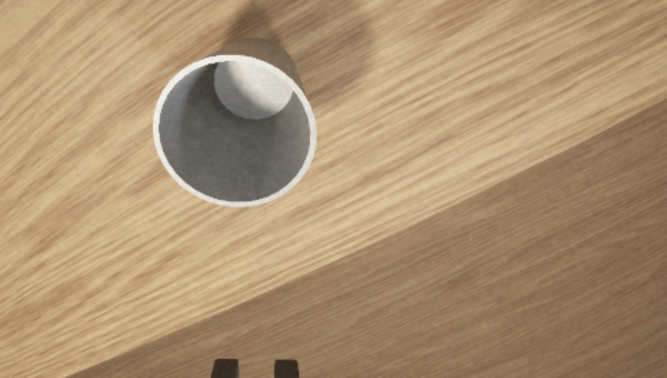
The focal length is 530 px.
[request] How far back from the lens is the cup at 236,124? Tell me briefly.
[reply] Depth: 345mm.
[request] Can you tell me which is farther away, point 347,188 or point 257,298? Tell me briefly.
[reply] Looks like point 257,298.
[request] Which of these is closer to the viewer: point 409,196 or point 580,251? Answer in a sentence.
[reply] Point 409,196 is closer to the camera.
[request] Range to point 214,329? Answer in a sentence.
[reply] I'd estimate 1504mm.
